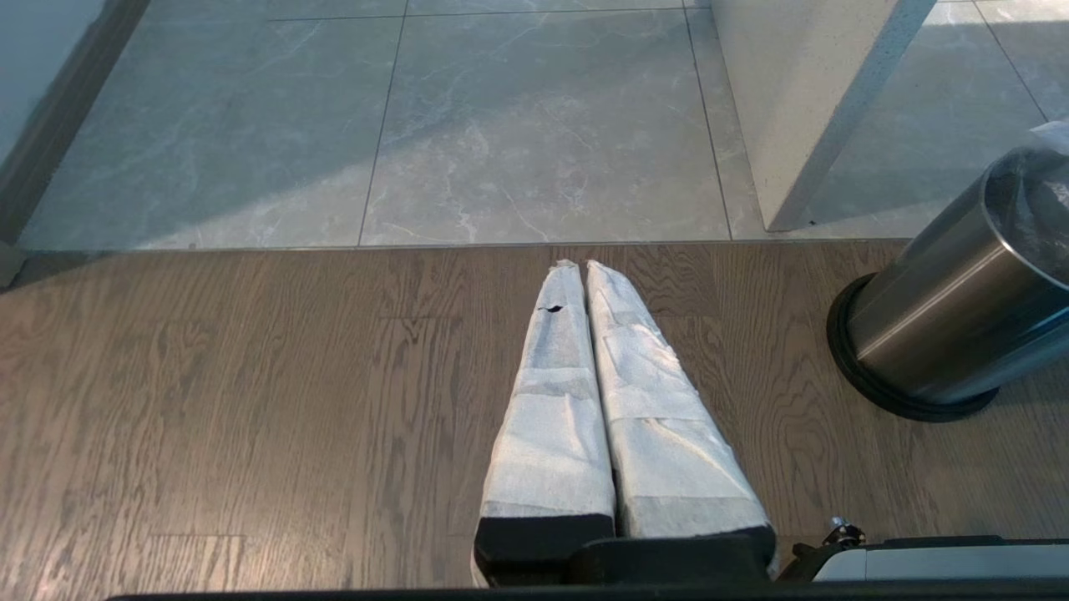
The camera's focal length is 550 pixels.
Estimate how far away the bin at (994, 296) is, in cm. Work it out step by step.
Actual size ≈ 18.2 cm
Edge pixels: (931, 222), (1048, 359)
Size in the image = sqrt((1048 - 931)^2 + (359 - 222)^2) = 180 px
Distance from the camera = focal length * actual size / size in the image = 550 * 18.2 / 180 = 55.6 cm
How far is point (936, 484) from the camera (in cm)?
68.6
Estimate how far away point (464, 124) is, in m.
1.014
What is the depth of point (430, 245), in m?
0.885
